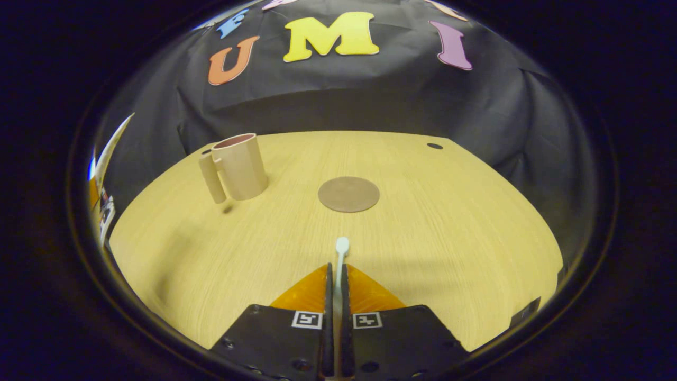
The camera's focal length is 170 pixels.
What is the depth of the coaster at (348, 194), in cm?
27.9
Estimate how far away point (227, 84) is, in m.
0.471
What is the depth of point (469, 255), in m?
0.158
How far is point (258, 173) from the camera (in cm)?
27.2
